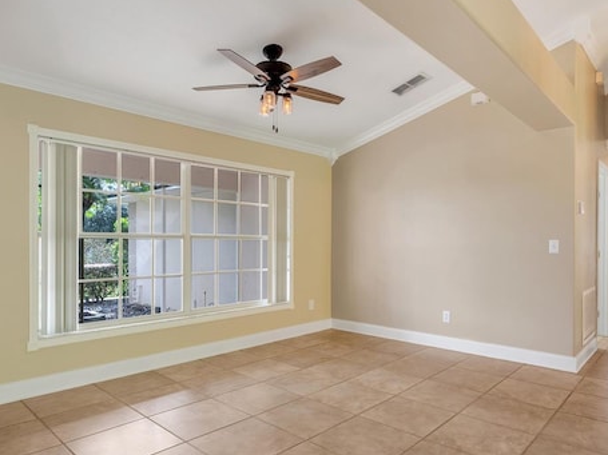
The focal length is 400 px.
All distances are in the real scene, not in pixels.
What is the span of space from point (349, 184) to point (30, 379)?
4189mm

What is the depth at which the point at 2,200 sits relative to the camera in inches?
127

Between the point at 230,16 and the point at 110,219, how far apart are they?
7.09 feet

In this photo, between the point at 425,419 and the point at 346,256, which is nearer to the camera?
the point at 425,419

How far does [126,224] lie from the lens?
13.1 feet

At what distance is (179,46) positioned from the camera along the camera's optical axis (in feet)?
10.5

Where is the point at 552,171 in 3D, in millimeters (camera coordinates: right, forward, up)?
(2430, 3871, 544)

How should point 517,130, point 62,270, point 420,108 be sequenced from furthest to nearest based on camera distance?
1. point 420,108
2. point 517,130
3. point 62,270

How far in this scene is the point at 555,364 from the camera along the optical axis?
3777mm

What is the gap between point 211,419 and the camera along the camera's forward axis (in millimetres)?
2790

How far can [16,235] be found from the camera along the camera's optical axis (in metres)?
3.28

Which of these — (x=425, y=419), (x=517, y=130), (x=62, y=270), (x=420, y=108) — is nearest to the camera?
(x=425, y=419)

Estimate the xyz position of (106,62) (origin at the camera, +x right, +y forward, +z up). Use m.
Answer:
(-1.54, 3.29, 1.29)

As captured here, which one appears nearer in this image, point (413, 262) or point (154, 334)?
point (154, 334)

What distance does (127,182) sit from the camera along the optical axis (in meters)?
4.05

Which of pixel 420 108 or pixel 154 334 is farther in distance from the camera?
pixel 420 108

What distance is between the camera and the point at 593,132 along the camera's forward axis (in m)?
4.45

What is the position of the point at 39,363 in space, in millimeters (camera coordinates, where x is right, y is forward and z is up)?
(-2155, 3315, -1118)

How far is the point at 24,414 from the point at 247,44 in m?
3.20

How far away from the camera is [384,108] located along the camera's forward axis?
4.81 m

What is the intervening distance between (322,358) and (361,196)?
2.31 metres

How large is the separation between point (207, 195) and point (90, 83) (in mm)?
1678

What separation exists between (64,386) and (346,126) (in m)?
4.07
